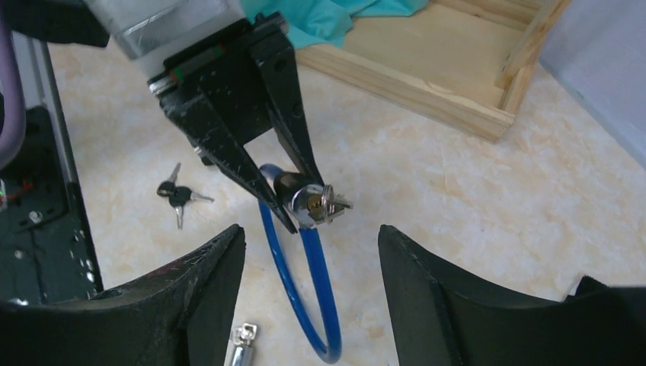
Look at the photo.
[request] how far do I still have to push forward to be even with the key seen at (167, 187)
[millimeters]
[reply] Looks like 207 mm.
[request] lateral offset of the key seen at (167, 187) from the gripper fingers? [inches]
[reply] Should be 8.2 in to the left.
